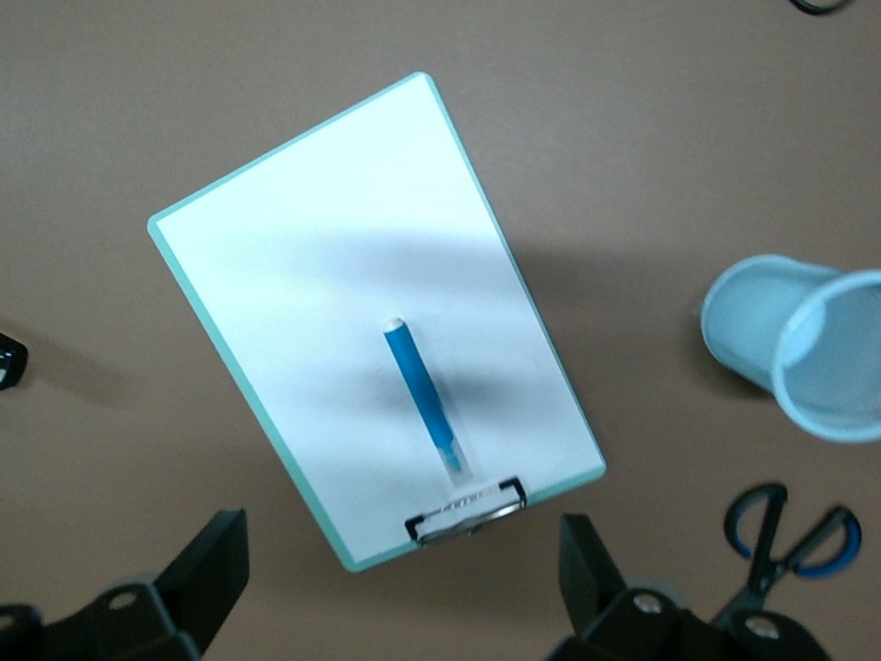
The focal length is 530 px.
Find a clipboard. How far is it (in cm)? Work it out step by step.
Position in the image: (362, 226)
Edge pixels: (284, 145), (486, 521)
Span in pixels = √((486 - 284)² + (521 - 145)²) = 427 px
True span ≈ 30.6 cm
Depth = focal length · true span / span in pixels = 530 · 30.6 / 427 = 38.0 cm
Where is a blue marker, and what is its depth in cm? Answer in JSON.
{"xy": [399, 338], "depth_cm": 36.7}
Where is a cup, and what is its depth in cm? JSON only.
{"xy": [793, 324], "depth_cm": 26.5}
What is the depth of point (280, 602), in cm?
44.1
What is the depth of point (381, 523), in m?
0.415
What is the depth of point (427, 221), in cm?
36.1
